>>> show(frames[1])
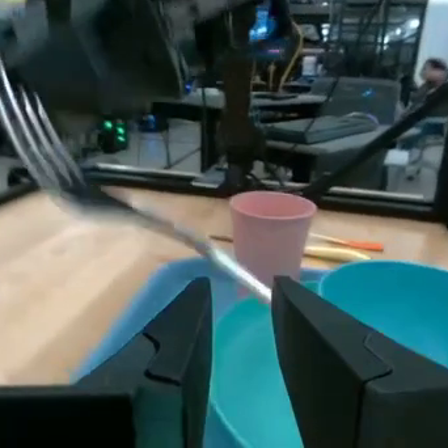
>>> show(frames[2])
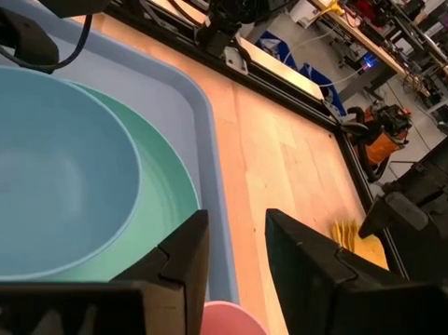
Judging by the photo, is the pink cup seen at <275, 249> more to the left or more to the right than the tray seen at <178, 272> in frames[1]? right
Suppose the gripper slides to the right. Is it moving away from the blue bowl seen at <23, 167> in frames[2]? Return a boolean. True
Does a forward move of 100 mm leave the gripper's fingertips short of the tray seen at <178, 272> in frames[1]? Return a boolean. True
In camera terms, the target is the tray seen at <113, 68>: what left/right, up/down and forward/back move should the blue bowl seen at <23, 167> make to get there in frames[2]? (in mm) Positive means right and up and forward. (+26, +131, +152)
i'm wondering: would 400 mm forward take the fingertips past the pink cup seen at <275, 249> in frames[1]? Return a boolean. True
